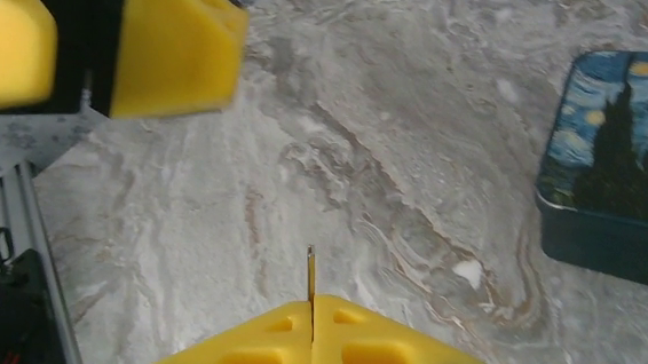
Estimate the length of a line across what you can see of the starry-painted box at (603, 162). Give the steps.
True span ~ 14.4 cm
Edge pixels: (603, 52), (603, 271)
Span in pixels = 271 - 52 = 219 px
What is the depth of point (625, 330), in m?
0.263
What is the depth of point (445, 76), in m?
0.447
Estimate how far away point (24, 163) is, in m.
0.672
